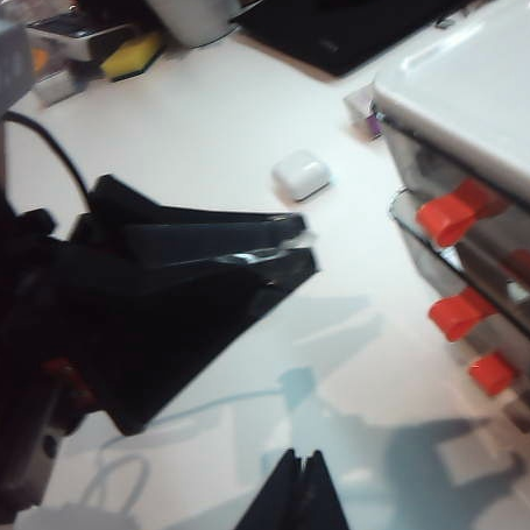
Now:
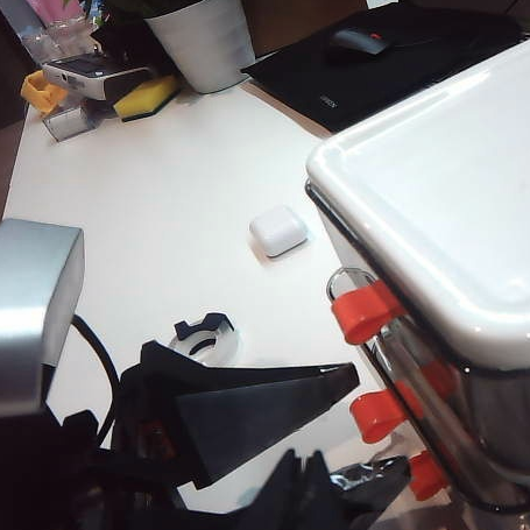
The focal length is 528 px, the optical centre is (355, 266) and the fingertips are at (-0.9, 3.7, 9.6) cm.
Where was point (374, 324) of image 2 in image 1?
[459, 227]
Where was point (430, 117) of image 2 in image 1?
[477, 41]
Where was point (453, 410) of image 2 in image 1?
out of view
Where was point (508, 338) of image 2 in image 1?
out of view
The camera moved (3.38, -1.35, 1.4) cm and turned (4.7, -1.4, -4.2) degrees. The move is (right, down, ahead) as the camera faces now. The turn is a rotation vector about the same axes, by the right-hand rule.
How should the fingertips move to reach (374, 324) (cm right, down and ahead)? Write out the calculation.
In image 1: (459, 227)
Lens distortion: small
Corrected for the turn = (459, 227) rotated by (-4.7, 1.4, 4.2) degrees = (473, 278)
Disparity in x = 473 - 374 = 99 px
Pixels from centre = 473 - 355 = 118 px
Depth = (focal length · move right - pixels from centre · move ahead) / disparity = (528 · 3.38 - 118 · 1.4) / 99 = (1784.64 - 165.2) / 99 = 1619.44 / 99 = 16.4 cm
Right of the camera = (x - centre x) · depth / focal length = (374 - 355) · 16.4 / 528 = 0.6 cm
Down from the camera = (y - centre y) · depth / focal length = (324 - 266) · 16.4 / 528 = 1.8 cm
From the fingertips = (right, down, depth) - fingertips = (0.6, 1.8, 16.4) - (-0.9, 3.7, 9.6) = (1.5, -1.9, 6.8) cm
Is that point where the fingertips would close? no
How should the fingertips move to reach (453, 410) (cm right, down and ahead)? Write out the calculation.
In image 1: out of view, so can't triangulate
Depth by eye ≈ 15.1 cm
Right of the camera = (x - centre x) · depth / focal length = (453 - 355) · 15.1 / 528 = 2.8 cm
Down from the camera = (y - centre y) · depth / focal length = (410 - 266) · 15.1 / 528 = 4.1 cm
From the fingertips = (right, down, depth) - fingertips = (2.8, 4.1, 15.1) - (-0.9, 3.7, 9.6) = (3.7, 0.4, 5.5) cm
Is that point where the fingertips would close? no
